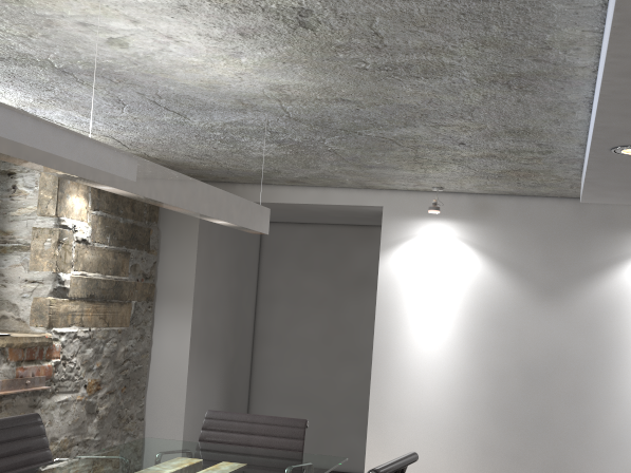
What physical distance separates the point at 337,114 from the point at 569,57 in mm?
1332

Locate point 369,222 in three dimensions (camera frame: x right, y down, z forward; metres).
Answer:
(0.43, -0.11, 7.44)

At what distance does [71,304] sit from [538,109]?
10.3ft

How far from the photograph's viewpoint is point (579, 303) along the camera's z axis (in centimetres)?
589

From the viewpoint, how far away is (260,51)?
311cm

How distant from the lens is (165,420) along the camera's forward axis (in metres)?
6.54

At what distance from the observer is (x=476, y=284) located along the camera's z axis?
608 cm

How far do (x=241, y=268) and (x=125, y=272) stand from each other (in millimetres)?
1466

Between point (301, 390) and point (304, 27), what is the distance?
525cm

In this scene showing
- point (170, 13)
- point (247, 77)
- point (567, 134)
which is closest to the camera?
point (170, 13)

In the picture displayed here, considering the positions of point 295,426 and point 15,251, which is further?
point 15,251

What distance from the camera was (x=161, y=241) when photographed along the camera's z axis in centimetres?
667

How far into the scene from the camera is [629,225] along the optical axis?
19.2ft

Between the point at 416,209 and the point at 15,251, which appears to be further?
the point at 416,209

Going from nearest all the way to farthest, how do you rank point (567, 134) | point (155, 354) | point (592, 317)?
point (567, 134) < point (592, 317) < point (155, 354)

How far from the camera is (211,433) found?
414 centimetres

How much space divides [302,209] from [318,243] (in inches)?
40.2

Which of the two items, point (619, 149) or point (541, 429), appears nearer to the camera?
point (619, 149)

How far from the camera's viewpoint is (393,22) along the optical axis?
2678mm

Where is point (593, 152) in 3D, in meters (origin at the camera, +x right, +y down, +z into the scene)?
(1.09, -0.33, 3.63)

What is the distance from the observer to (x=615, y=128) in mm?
3159

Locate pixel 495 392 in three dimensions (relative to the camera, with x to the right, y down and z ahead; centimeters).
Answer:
(117, 101, 598)

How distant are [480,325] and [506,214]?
75 cm
